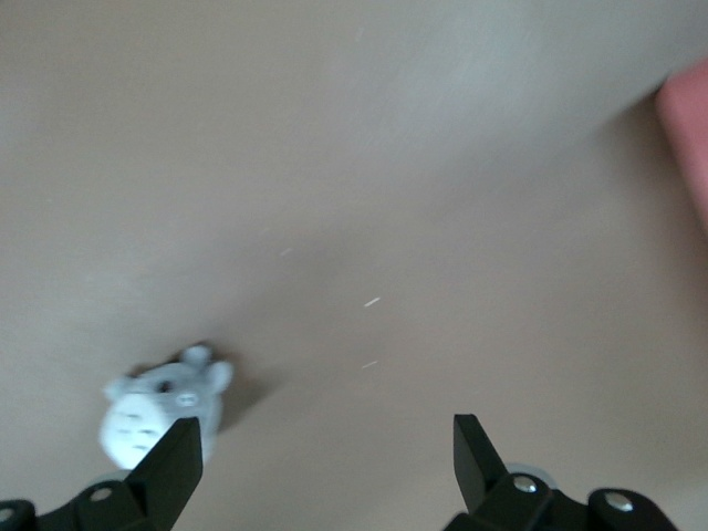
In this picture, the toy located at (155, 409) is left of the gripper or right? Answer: left
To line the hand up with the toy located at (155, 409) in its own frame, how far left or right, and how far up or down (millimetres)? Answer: 149 to the left, 75 down
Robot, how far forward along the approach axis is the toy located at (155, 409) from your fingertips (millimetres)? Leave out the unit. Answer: 172
